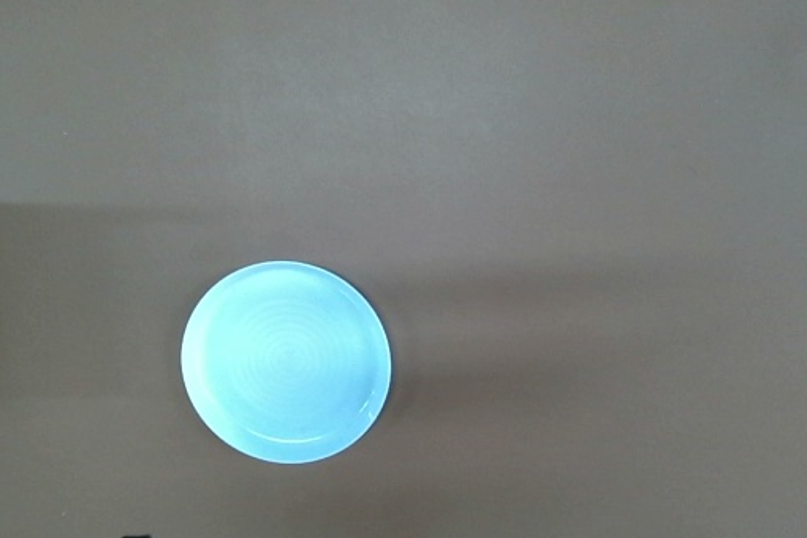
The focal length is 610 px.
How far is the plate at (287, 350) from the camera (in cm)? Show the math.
True span ≈ 18.8 cm
Opposite edges: (182, 362), (390, 362)
Span in pixels = 390 - 182 = 208 px
Distance = focal length × true span / span in pixels = 610 × 18.8 / 208 = 55.1 cm
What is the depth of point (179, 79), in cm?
50.4
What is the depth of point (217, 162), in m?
0.52
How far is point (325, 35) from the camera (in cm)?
49.1
